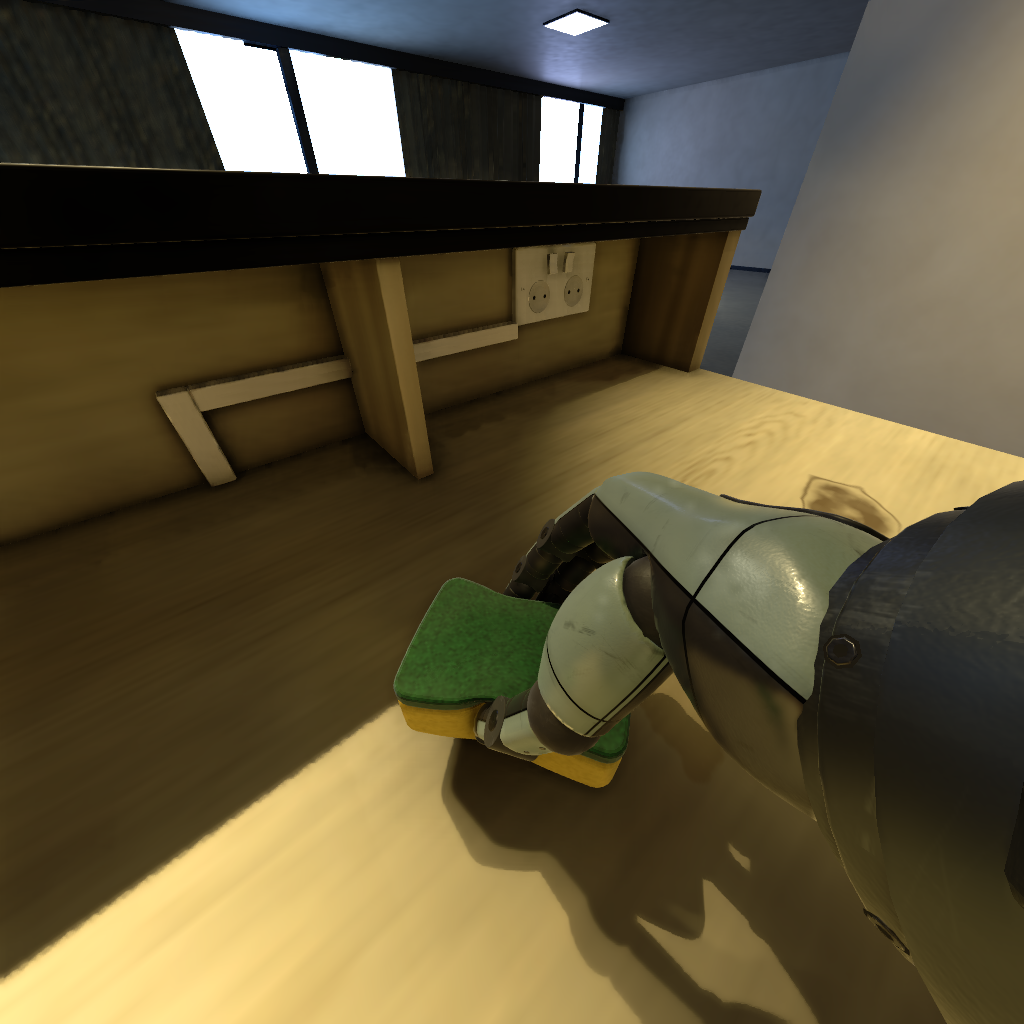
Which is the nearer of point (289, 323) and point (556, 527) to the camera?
point (556, 527)

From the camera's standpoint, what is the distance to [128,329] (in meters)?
0.29

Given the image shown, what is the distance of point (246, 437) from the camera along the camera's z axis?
377mm

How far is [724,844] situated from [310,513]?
1.148 ft

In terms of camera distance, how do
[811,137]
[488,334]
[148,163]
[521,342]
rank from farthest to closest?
[811,137], [148,163], [521,342], [488,334]

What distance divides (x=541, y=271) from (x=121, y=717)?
0.57 metres

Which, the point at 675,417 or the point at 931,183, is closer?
the point at 675,417

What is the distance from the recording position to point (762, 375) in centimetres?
151.9

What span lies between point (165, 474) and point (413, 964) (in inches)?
16.07

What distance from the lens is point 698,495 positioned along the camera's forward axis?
0.09 m

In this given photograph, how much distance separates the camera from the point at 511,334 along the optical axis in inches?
19.62

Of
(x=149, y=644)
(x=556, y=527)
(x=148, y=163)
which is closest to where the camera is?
(x=556, y=527)

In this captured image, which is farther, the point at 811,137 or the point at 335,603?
the point at 811,137

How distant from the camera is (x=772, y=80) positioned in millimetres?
6537

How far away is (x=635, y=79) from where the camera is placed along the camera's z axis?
705.5cm

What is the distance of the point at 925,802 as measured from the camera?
3.2cm

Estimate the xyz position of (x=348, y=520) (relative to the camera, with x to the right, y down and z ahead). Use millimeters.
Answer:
(-142, 7, 327)

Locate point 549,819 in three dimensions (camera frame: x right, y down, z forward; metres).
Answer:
(0.017, 0.137, 0.168)

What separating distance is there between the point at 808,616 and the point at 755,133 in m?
10.80

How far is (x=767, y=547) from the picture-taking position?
0.06 metres

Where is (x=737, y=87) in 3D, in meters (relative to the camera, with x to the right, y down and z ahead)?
(4.127, -7.769, 6.906)

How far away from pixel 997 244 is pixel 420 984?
177.8cm

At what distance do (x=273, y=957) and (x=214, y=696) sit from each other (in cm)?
12.3
